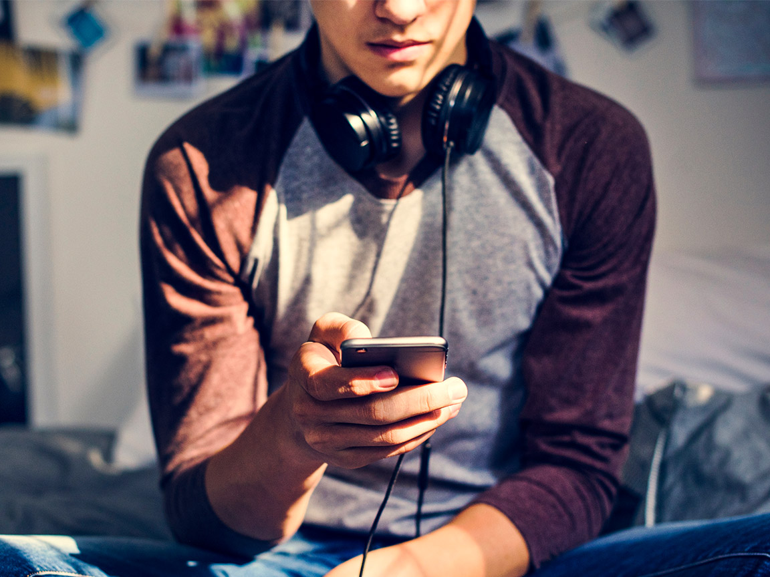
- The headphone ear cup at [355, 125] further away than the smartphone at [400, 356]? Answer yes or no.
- Yes.
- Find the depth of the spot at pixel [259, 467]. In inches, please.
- Roughly 23.9 in.
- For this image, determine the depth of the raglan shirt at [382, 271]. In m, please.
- 0.727 m from the camera.
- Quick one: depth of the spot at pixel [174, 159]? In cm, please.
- The spot at pixel [174, 159] sits about 72.1 cm away.
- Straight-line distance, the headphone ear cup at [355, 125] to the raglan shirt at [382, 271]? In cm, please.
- About 14.5 cm, straight-line.
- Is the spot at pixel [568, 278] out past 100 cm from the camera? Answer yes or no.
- No.
